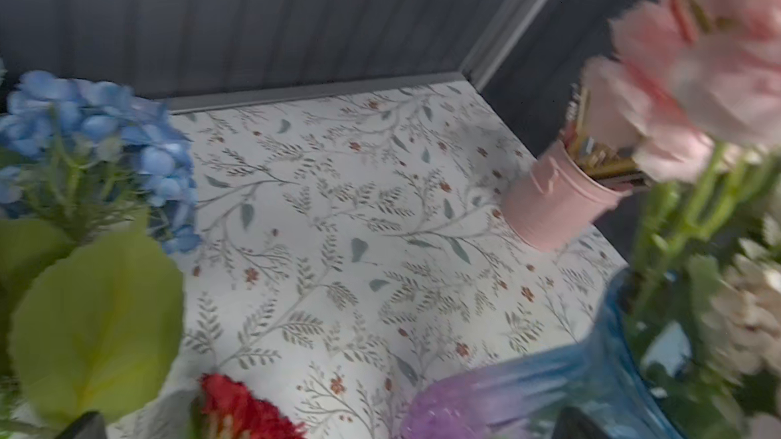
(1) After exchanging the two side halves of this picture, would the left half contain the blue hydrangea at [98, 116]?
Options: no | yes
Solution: no
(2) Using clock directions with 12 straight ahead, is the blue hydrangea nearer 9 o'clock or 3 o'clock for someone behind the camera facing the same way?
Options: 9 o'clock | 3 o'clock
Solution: 9 o'clock
